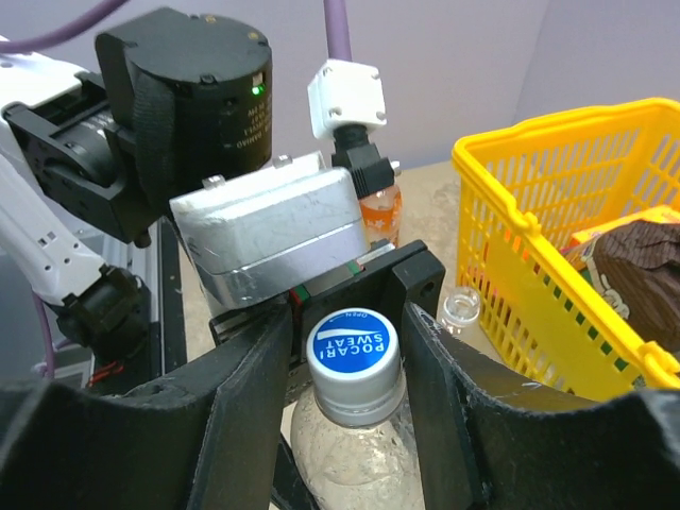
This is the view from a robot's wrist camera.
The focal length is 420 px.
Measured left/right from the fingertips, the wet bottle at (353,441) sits 0.3 cm right.
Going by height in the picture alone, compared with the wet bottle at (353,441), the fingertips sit higher.
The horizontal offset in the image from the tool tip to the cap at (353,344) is 0.3 cm right.
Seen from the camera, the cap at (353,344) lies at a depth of 12.8 cm.
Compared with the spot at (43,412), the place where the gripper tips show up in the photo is higher.
